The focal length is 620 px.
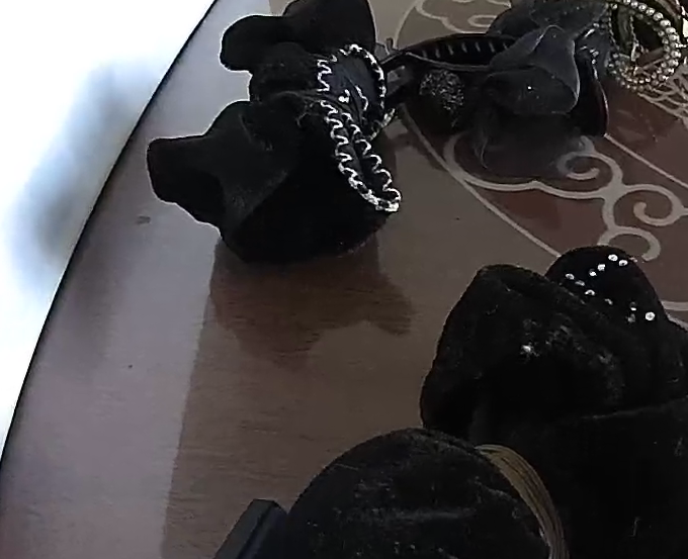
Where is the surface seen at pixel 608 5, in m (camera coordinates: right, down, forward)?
(0.085, -0.097, 0.186)

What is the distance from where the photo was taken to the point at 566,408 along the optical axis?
0.097 meters

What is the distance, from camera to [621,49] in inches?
7.88

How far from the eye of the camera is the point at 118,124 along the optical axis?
0.220 meters

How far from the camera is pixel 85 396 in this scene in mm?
156

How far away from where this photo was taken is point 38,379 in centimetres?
16.2

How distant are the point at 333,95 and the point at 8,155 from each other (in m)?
0.093

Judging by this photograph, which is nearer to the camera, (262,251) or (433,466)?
(433,466)

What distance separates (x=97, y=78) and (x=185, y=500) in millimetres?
148

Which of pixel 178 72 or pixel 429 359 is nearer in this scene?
pixel 429 359

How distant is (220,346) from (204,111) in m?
0.113

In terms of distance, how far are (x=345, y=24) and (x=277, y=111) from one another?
49mm

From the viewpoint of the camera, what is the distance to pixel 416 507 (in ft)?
0.280

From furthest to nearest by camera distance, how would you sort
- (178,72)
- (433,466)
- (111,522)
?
(178,72) > (111,522) > (433,466)

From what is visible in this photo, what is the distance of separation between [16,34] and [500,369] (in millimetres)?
159

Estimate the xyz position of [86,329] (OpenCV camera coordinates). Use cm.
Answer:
(-7.6, 1.2, 17.1)

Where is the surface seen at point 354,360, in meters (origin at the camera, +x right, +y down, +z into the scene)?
(0.002, 0.019, 0.148)

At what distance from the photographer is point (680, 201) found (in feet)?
0.540

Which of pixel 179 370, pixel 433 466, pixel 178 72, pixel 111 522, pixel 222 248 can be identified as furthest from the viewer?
pixel 178 72

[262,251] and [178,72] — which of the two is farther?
[178,72]

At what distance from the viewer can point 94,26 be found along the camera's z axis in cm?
19.6

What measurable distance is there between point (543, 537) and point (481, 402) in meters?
0.029

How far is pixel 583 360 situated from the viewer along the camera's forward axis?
95 millimetres
